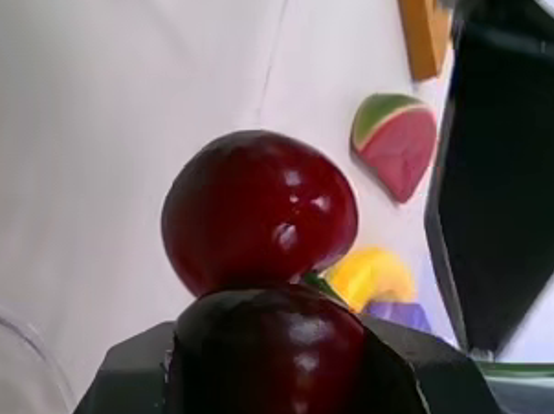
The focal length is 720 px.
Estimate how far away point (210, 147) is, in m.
0.105
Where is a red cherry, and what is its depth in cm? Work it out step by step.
Position in the image: (261, 211)
Edges: (162, 220), (353, 196)
Span in the image = √((353 − 162)² + (220 − 196)²) = 193 px
Physical span ≈ 2.8 cm
Depth = focal length × physical span ÷ span in the image = 720 × 2.8 ÷ 193 = 10.4 cm
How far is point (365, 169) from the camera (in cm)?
55.2
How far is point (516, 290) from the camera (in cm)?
13.8
